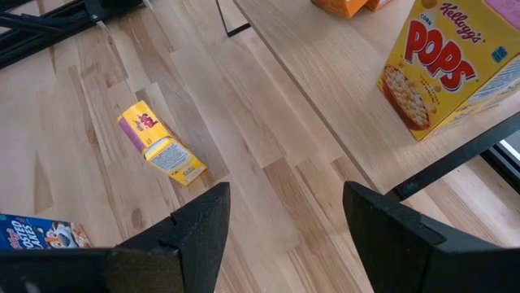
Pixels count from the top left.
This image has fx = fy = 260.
Prompt: Give the distance from the end effector fingertips to the yellow cereal box near (163, 150).
Response: approximately 22.8cm

